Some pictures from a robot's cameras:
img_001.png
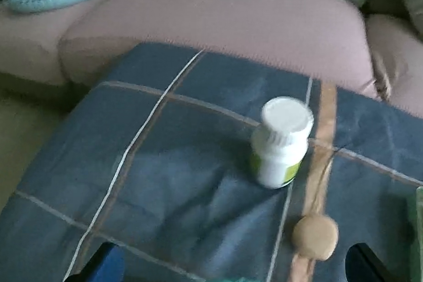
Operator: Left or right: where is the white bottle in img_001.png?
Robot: right
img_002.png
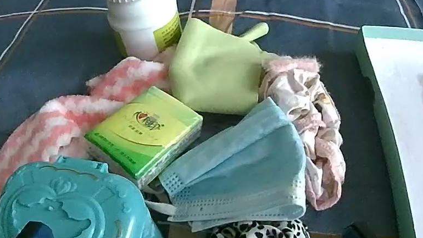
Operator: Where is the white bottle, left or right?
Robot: left
